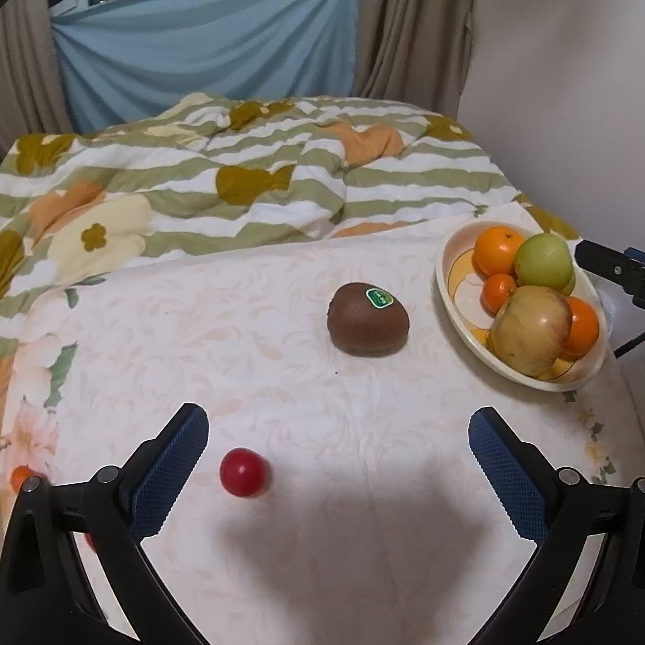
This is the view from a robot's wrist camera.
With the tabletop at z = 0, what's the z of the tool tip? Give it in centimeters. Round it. 10
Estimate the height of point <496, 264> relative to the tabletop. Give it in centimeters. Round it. 4
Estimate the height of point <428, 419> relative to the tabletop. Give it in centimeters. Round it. 0
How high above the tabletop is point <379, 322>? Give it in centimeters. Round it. 3
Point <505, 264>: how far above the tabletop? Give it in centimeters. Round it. 4
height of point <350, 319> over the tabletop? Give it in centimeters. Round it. 3
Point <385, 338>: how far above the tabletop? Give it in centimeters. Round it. 2
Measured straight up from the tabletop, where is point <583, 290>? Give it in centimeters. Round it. 3
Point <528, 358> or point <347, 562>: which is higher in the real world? point <528, 358>
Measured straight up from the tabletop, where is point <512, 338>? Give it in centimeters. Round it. 5
